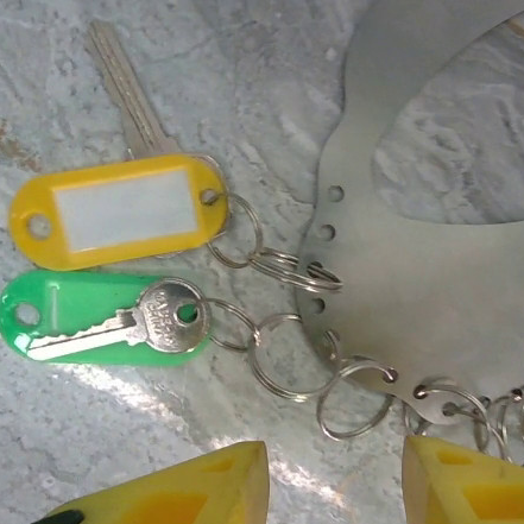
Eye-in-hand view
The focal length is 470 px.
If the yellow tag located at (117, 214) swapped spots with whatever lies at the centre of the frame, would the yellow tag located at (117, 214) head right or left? Right
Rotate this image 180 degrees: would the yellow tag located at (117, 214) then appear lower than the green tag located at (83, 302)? Yes
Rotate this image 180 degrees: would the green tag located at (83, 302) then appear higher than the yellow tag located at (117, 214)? Yes
